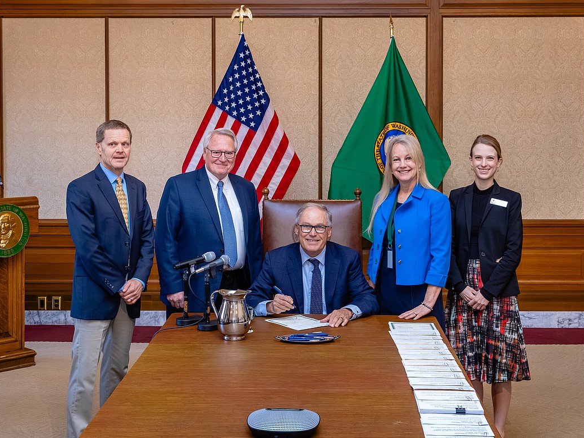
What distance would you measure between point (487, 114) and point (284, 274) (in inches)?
136

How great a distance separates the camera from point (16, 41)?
5.46 meters

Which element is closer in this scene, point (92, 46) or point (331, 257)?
point (331, 257)

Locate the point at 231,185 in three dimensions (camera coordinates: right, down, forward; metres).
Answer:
(-0.32, -0.18, 3.17)

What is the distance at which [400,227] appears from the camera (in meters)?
2.85

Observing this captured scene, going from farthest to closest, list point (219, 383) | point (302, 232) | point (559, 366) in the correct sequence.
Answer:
1. point (559, 366)
2. point (302, 232)
3. point (219, 383)

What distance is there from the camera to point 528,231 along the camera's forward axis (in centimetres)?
542

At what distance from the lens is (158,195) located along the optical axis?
5541 mm

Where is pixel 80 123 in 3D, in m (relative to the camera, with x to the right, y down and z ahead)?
(-1.95, -0.88, 5.49)

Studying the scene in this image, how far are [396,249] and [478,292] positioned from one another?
18.4 inches

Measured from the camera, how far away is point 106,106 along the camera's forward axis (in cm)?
546

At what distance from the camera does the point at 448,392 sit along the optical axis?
1.68 meters

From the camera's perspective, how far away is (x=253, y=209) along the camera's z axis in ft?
10.5

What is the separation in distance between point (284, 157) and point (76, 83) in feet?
6.90

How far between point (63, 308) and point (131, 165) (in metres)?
1.45

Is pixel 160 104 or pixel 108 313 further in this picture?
pixel 160 104

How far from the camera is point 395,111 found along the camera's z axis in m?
4.97

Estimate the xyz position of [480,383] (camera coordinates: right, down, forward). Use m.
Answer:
(0.93, 0.81, 2.96)

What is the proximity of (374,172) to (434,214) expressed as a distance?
2.06 metres

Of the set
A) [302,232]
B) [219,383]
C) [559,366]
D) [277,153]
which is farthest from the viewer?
[277,153]

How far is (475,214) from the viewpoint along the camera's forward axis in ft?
9.75

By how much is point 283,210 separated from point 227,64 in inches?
96.7
